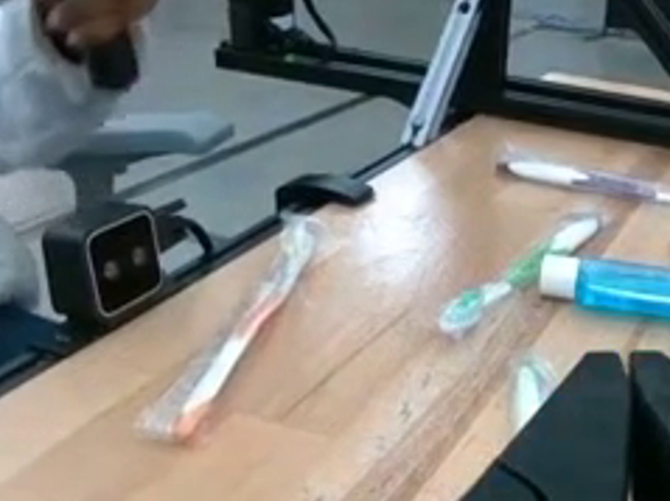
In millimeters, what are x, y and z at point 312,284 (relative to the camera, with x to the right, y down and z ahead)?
(-10, 18, 510)

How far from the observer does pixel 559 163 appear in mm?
677

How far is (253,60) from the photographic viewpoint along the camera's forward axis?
885 millimetres

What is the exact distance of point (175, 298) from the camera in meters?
0.498

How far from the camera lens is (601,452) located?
74 mm

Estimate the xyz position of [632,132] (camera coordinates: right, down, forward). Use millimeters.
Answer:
(249, -99, 731)

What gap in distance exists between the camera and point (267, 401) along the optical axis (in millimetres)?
410

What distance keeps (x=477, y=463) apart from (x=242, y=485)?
91 mm

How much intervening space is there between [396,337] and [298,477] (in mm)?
113

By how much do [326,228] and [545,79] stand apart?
1.259 feet

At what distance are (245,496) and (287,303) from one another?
0.152 meters

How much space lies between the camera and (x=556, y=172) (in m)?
0.651

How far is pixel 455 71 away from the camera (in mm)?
747

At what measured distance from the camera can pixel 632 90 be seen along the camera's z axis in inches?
32.10

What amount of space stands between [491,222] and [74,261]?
25.8 cm

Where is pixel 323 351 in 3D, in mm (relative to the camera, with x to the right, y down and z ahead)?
(-3, 48, 445)

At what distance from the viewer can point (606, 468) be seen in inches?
2.80

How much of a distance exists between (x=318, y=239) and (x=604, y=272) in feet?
0.585
